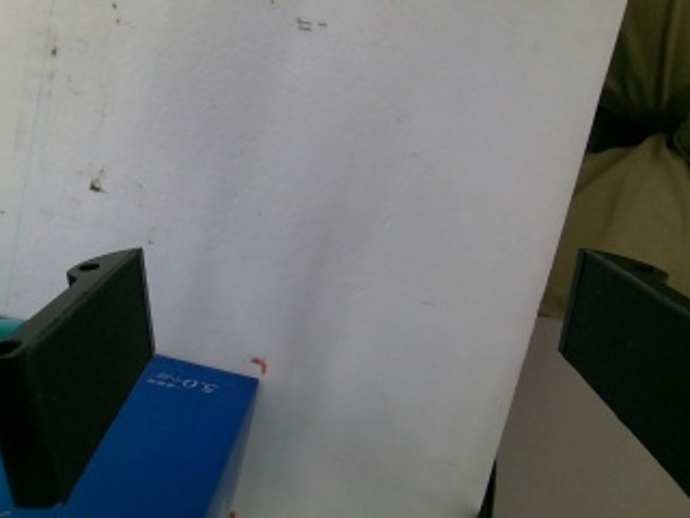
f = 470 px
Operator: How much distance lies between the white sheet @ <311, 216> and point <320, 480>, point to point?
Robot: 154 mm
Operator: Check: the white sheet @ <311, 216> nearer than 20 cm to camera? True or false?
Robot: false
